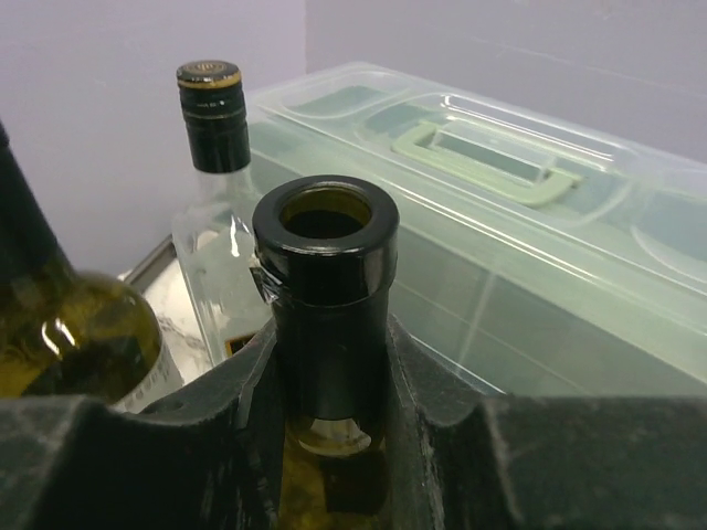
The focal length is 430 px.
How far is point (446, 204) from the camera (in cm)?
24.4
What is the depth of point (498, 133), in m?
0.320
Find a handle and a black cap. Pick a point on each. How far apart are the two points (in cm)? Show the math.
Handle: at (558, 181), depth ≈ 26.8 cm
Black cap: at (212, 98), depth ≈ 18.8 cm
Offset in the image plane ≈ 19.0 cm
Depth offset = 26.8 - 18.8 = 8.0 cm
Straight-line distance = √(offset in the image plane² + depth offset²) = √(19.0² + 8.0²) = 20.6 cm
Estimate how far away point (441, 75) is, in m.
0.472
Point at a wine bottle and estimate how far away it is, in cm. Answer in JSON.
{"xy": [80, 334], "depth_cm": 16.5}
